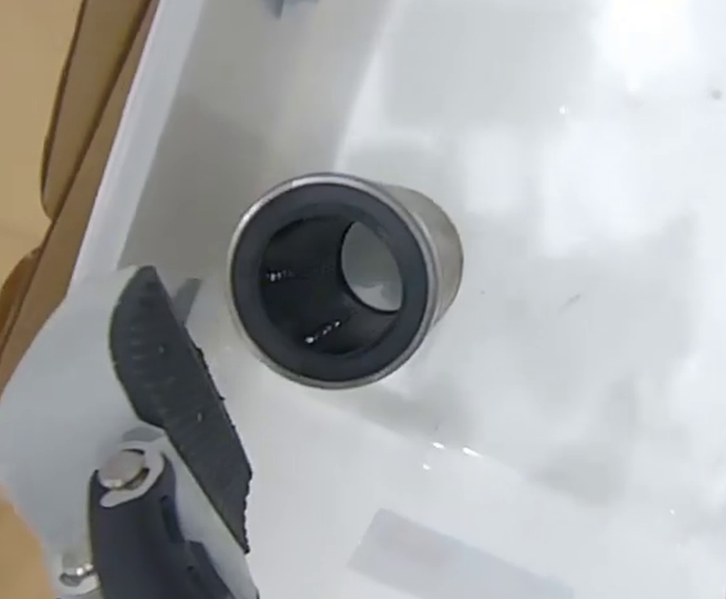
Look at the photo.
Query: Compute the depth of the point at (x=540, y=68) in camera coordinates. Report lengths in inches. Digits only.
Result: 7.7
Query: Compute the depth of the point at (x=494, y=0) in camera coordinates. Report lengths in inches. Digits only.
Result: 7.7
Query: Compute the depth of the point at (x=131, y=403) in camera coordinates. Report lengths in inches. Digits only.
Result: 3.8
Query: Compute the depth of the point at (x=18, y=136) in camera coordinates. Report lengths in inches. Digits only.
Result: 7.1
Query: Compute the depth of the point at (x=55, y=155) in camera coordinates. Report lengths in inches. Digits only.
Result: 5.1
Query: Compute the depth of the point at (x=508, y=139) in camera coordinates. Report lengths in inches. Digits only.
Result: 7.9
